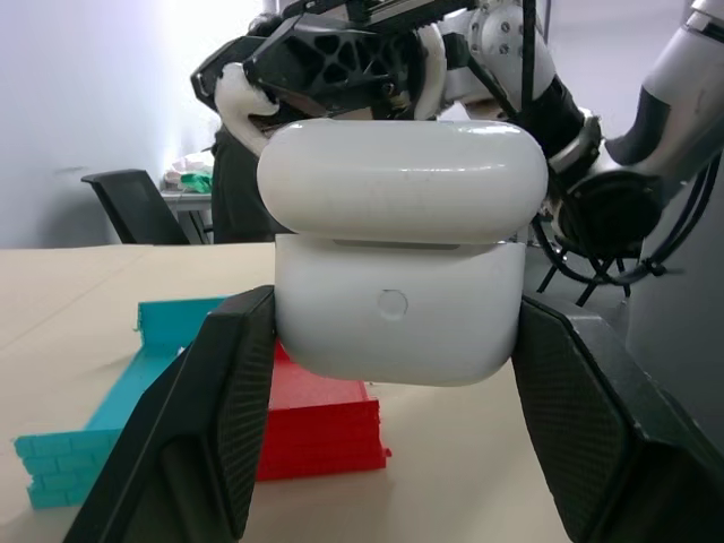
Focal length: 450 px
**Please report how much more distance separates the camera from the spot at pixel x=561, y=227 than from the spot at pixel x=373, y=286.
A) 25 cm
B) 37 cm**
A

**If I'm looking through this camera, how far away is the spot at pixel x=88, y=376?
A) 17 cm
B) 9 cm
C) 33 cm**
C

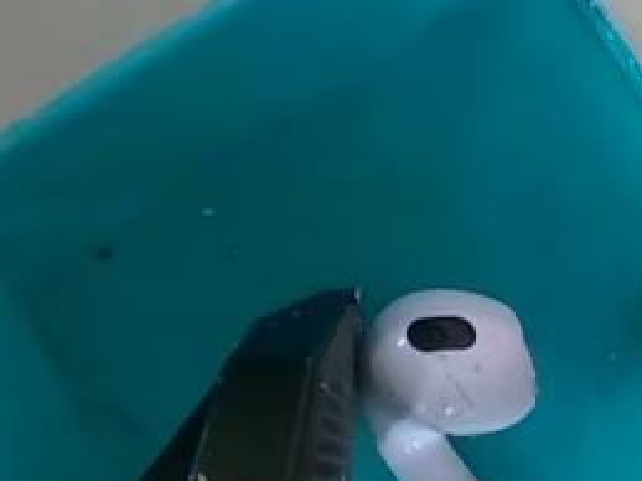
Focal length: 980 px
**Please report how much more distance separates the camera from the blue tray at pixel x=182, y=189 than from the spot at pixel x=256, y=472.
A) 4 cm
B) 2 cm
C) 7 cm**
A

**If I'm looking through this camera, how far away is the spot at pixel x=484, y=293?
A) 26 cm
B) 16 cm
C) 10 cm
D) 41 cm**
C

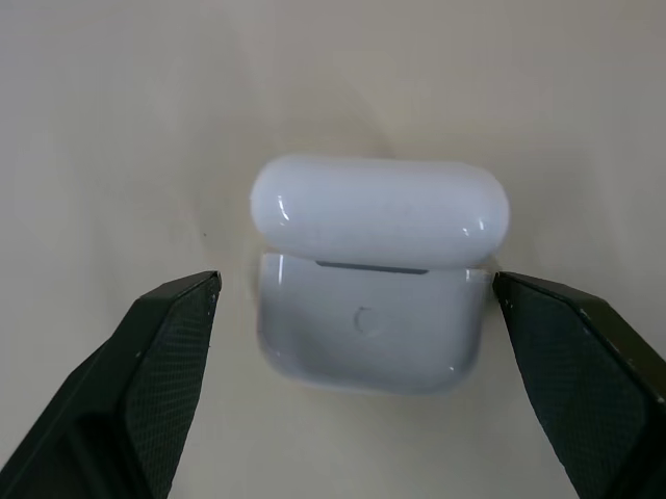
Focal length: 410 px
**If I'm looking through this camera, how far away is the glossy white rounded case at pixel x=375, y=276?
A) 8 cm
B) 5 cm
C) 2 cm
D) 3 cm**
A

